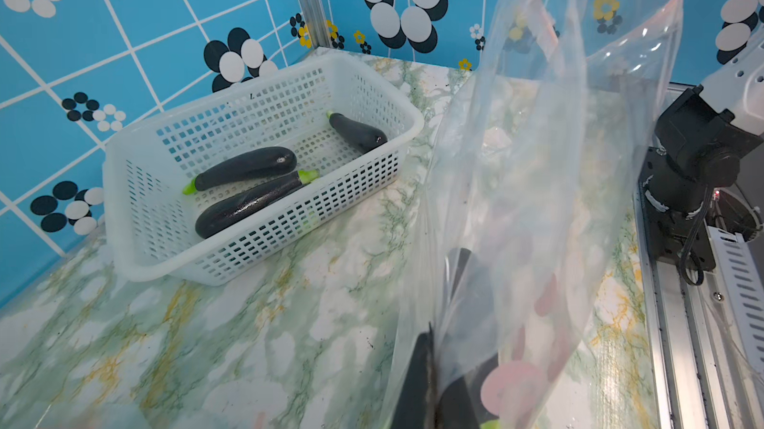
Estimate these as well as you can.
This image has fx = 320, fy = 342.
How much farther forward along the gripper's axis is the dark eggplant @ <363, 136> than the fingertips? 40.6 cm.
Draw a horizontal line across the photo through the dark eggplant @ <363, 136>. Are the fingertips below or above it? Below.
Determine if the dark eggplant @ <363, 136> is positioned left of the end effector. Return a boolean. True
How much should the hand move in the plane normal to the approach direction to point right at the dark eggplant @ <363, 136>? Left: 10.0 cm, then down: 9.2 cm.
